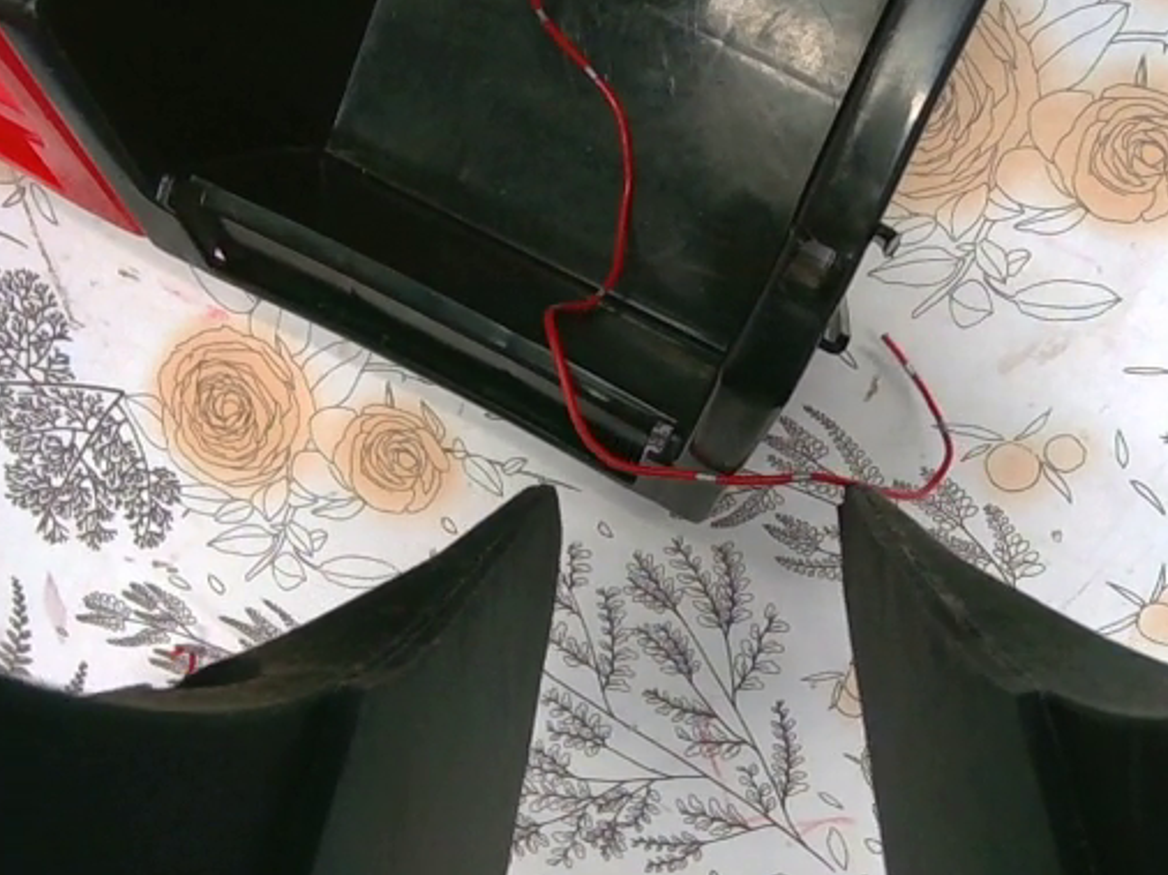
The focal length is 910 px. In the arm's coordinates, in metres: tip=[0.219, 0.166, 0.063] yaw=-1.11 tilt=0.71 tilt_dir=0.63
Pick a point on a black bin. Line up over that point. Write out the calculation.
Black bin: at (273, 19)
Spot straight below the gripper: (736, 436)
Error right in the image ≈ -0.077 m
Error up in the image ≈ 0.081 m
Image right, in the arm's axes = (cos(yaw), sin(yaw)) = (cos(-1.11), sin(-1.11)) = (0.445, -0.896)
Image up, in the arm's axes = (-sin(yaw), cos(yaw)) = (0.896, 0.445)
Move = error right × image right + error up × image up = -0.077 × (0.445, -0.896) + 0.081 × (0.896, 0.445) = (0.038, 0.105) m
Target = tip + move = (0.219, 0.166) + (0.038, 0.105) = (0.257, 0.271) m
Length of the move = √(0.038² + 0.105²) = 0.112 m
Already lined up (within 0.02 m)? 0.112 ≥ 0.02, so no
